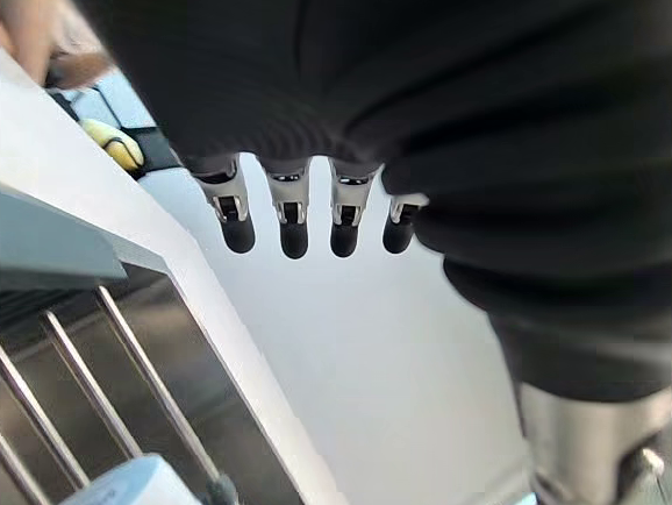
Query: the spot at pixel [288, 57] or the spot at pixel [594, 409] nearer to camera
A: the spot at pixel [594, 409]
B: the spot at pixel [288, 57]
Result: B: the spot at pixel [288, 57]
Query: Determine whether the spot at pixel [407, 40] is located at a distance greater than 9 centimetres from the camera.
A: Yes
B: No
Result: B: No
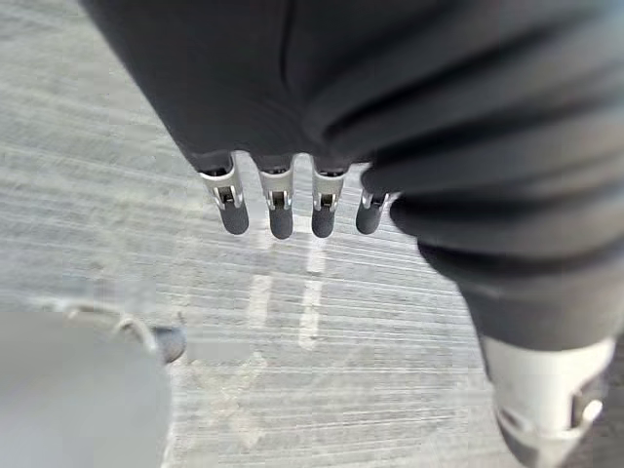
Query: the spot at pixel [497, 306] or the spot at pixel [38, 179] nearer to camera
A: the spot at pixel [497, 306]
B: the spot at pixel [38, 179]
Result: A: the spot at pixel [497, 306]
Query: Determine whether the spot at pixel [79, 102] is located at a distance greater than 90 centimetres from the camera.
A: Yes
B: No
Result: B: No
